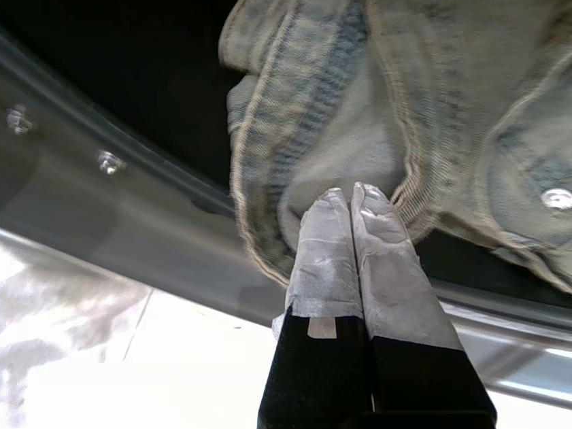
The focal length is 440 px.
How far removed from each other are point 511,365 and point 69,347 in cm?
57.6

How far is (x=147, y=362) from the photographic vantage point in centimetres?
60.7

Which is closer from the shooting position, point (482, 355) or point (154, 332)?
point (482, 355)

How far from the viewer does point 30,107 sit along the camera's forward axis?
0.180 metres

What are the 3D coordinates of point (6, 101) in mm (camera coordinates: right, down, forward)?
(-110, -45, 181)

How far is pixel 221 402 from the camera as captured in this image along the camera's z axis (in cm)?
57.5

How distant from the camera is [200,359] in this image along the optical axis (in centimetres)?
59.8

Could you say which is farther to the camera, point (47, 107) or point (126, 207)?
point (126, 207)

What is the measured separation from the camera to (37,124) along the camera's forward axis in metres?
0.191

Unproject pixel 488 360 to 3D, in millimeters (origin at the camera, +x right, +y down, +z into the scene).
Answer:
(129, 93, 273)

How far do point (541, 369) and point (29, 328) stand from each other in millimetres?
649

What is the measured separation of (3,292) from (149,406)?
285 millimetres

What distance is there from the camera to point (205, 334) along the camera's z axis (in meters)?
0.608

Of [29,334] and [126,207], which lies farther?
[29,334]

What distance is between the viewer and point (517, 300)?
0.242m

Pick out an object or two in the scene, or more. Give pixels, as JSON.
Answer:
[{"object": "denim", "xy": [453, 108]}]

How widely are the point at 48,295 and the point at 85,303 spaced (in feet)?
0.195

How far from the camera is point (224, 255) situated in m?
0.274
